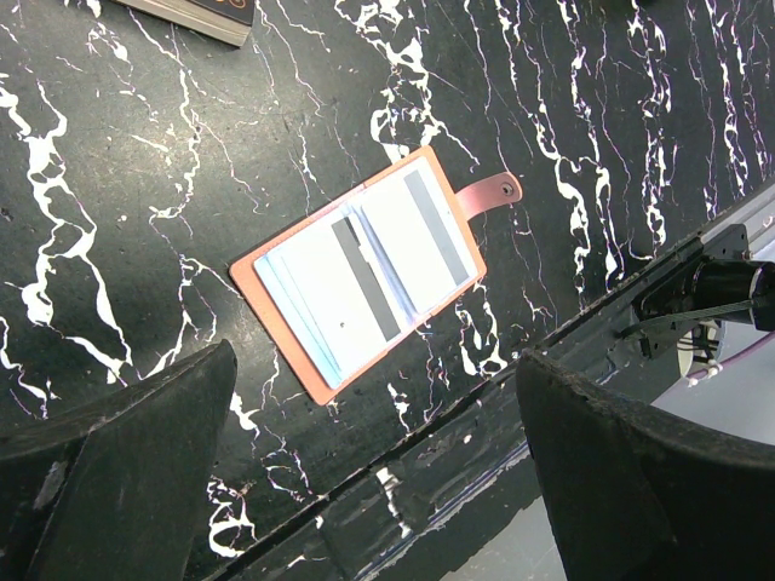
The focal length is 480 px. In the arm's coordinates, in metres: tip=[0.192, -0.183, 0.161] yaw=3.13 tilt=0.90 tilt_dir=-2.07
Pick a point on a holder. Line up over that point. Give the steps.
Holder: at (357, 272)
Where the gripper would land: (250, 304)
Offset right in the picture ≈ 0.067 m
Offset up in the picture ≈ 0.017 m
Picture right, in the arm's axes = (cos(yaw), sin(yaw)) = (cos(3.13), sin(3.13)) = (-1.000, 0.012)
Picture up, in the arm's axes = (-sin(yaw), cos(yaw)) = (-0.012, -1.000)
Move = offset right × picture right + offset up × picture up = 0.067 × (-1.000, 0.012) + 0.017 × (-0.012, -1.000) = (-0.067, -0.016) m
Target = tip + move = (0.192, -0.183) + (-0.067, -0.016) = (0.125, -0.199) m
Distance to move = √((-0.067)² + (-0.016)²) = 0.069 m
Lined up to begin with (within 0.02 m)? 0.069 ≥ 0.02, so no
